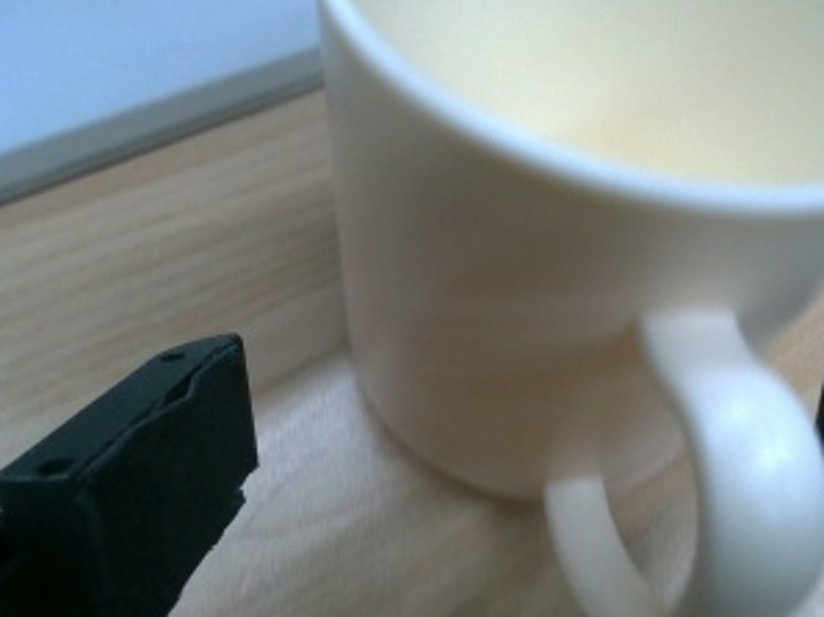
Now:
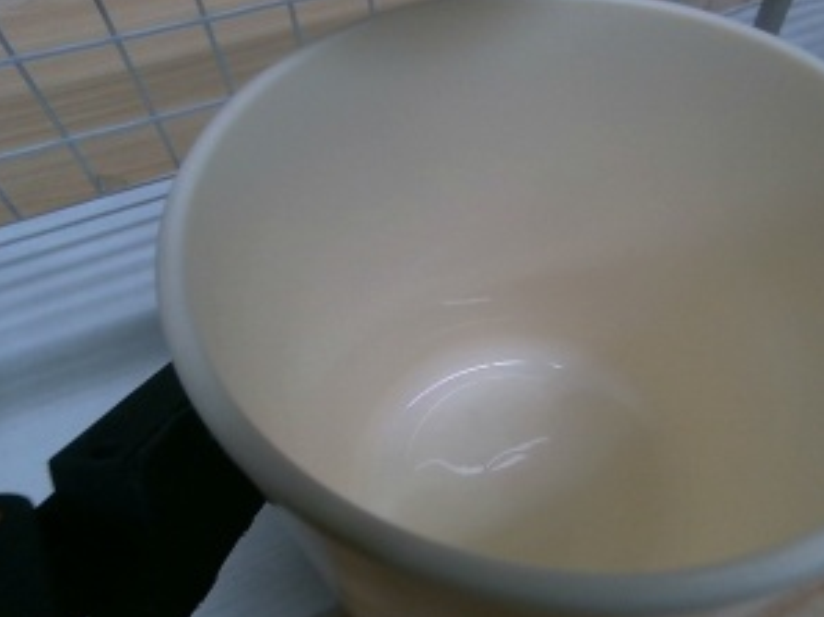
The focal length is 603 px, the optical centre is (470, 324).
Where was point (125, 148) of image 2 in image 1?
out of view
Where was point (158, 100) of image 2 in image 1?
out of view
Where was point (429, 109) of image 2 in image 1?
out of view
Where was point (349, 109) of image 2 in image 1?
out of view
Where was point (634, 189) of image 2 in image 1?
out of view
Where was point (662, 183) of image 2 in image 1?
out of view
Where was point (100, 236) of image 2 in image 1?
out of view
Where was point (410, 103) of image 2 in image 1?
out of view
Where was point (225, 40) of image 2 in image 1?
out of view
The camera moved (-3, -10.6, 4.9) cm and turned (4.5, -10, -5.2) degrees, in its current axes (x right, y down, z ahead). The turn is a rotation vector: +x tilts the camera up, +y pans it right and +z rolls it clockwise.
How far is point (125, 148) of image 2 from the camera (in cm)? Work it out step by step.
In image 1: out of view, so can't triangulate
Depth ~ 23.1 cm
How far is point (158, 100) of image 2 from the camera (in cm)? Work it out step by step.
In image 1: out of view, so can't triangulate
Depth ~ 24.9 cm
